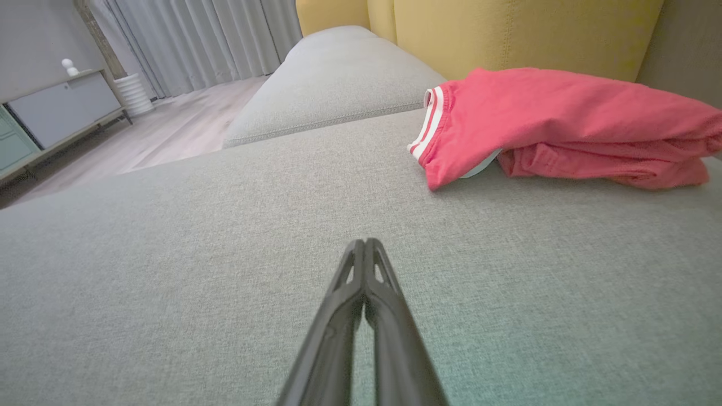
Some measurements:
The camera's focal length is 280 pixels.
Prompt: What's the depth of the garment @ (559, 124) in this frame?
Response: Roughly 19.1cm

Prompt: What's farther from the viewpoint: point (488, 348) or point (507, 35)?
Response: Point (507, 35)

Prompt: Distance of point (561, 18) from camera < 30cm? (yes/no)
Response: No

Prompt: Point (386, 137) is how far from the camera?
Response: Roughly 33.3cm

